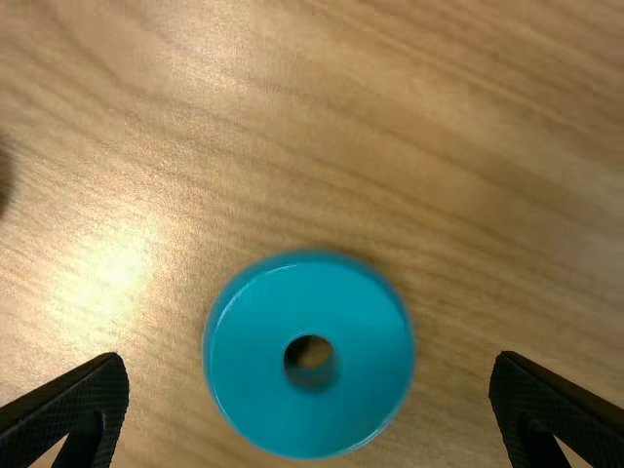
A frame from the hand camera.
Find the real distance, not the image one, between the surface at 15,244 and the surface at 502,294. Approximately 6.3 in
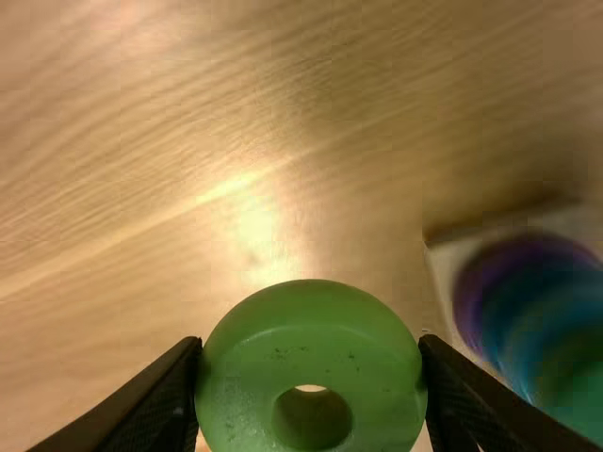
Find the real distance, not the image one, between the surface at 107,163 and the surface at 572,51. Approximately 9.9 in
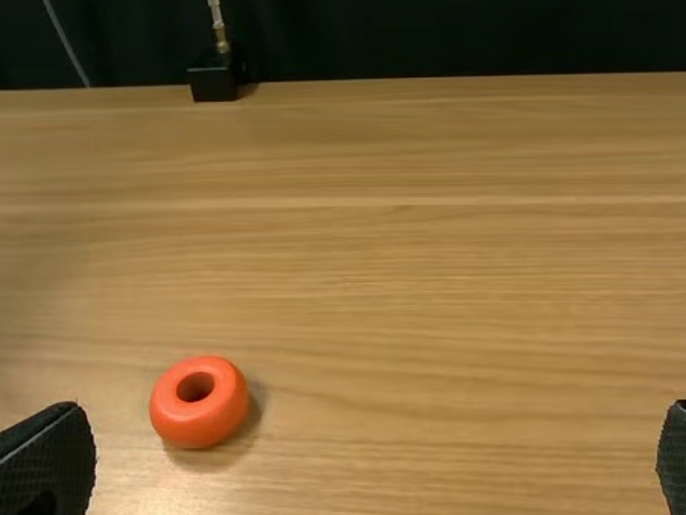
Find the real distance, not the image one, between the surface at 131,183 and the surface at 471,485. Approximately 13.8 in
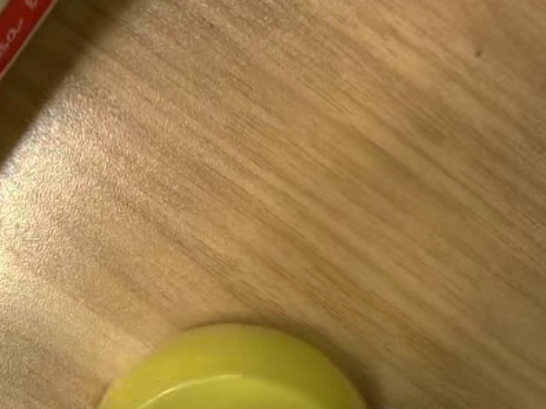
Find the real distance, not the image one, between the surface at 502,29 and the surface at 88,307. Approximately 3.4 in
